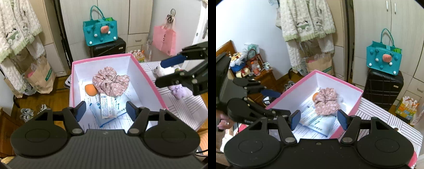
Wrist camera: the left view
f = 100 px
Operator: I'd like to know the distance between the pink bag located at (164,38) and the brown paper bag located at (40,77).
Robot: approx. 130.5 cm
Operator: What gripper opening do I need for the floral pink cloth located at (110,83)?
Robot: approx. 10.2 cm
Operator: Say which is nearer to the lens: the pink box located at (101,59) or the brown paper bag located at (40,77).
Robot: the pink box
